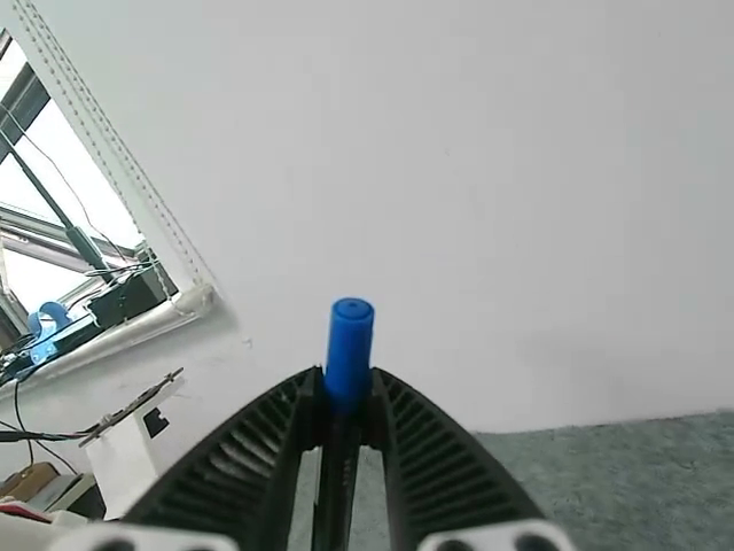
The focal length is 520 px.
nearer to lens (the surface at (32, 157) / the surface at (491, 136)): the surface at (491, 136)
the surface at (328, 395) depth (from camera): 12.3 cm
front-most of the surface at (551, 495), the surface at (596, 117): the surface at (596, 117)
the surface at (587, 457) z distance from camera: 43.0 cm
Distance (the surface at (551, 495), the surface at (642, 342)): 14.3 cm
